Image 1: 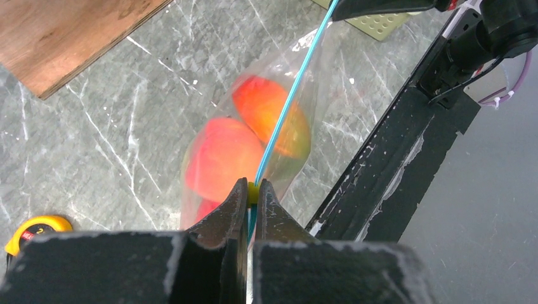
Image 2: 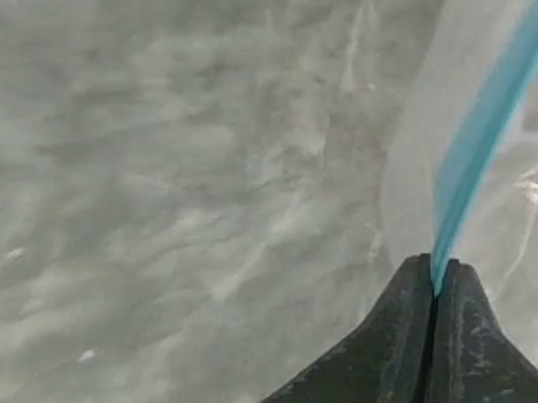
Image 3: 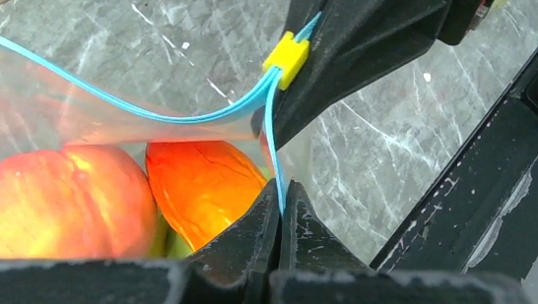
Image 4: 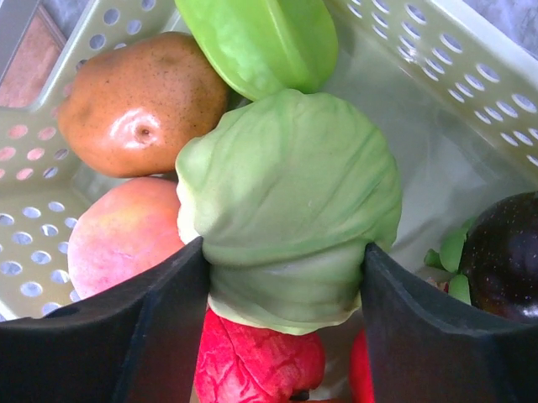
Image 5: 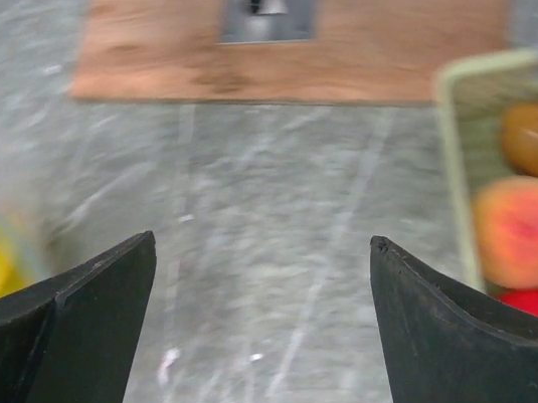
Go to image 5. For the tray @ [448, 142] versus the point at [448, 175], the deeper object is the point at [448, 175].
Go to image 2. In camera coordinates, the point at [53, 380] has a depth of 24.7 cm.
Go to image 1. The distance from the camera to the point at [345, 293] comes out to 3.0 cm.
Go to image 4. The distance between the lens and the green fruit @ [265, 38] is 15.1 cm.
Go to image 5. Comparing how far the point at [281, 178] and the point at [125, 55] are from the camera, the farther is the point at [125, 55].
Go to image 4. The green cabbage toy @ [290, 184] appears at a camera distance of 11.9 cm.
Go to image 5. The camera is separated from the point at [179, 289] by 40.7 cm.
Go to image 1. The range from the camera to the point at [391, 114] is 43.7 cm.
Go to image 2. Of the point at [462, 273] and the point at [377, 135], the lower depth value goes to the point at [462, 273].
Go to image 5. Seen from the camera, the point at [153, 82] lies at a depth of 45.2 cm.
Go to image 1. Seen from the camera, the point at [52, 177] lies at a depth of 34.9 cm.
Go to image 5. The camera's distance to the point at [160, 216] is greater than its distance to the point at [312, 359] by 6.7 cm.
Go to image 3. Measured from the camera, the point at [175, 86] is 38.1 cm away.
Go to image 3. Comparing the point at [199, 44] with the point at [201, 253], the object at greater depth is the point at [199, 44].
